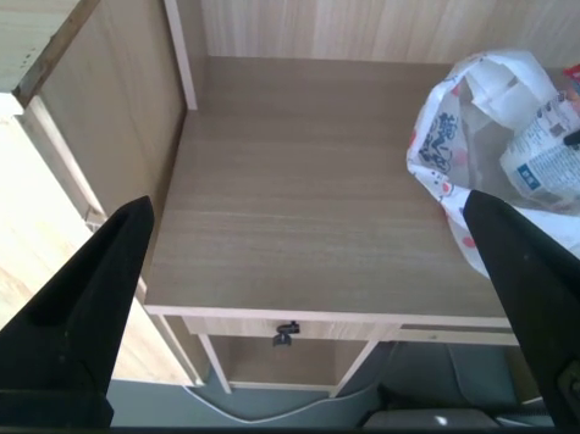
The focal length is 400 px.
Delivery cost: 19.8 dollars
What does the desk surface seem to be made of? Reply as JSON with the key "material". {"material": "wood or wood-effect board"}
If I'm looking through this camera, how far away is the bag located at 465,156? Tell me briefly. Around 58.2 centimetres.
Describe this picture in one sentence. Two dark gripper fingers reach over a mostly bare wood-look desk with a white printed plastic bag holding some items on its right side.
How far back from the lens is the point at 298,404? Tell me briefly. The camera is 103.8 centimetres from the point at 298,404.
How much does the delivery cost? The delivery costs 19.8 dollars.
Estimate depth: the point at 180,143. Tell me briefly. The point at 180,143 sits about 58.5 centimetres away.
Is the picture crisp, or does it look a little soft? The picture looks a little soft, without much fine detail.
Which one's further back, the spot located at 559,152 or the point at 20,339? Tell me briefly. The spot located at 559,152, it's more distant.
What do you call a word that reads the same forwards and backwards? A palindrome
